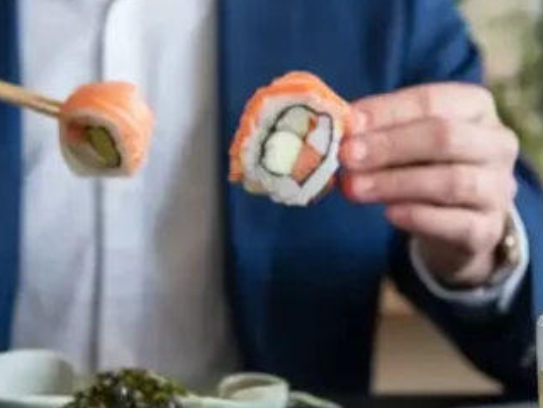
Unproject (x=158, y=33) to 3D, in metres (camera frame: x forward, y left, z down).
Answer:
(1.48, 0.13, -0.19)

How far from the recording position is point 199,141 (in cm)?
147

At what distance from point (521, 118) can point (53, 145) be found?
1.58 meters

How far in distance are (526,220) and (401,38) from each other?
1.01 ft

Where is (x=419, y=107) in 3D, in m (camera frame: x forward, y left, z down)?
(0.99, -0.11, -0.07)

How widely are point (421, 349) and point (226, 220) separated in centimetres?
148

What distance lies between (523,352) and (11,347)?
55 centimetres

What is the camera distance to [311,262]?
1.44 m

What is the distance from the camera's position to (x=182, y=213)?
1468mm

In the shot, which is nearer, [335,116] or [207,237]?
[335,116]

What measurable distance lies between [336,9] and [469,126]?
0.50 meters

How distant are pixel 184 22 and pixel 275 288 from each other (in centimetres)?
32

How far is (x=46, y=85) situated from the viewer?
146 cm

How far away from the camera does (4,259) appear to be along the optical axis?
1.39 metres

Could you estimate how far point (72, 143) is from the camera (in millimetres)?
992

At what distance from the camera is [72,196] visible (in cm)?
145

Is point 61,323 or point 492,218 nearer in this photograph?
point 492,218

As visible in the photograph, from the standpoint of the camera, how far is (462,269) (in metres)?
1.19

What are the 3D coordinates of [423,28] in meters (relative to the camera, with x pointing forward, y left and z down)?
(1.51, -0.17, -0.20)

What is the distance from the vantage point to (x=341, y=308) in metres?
1.46
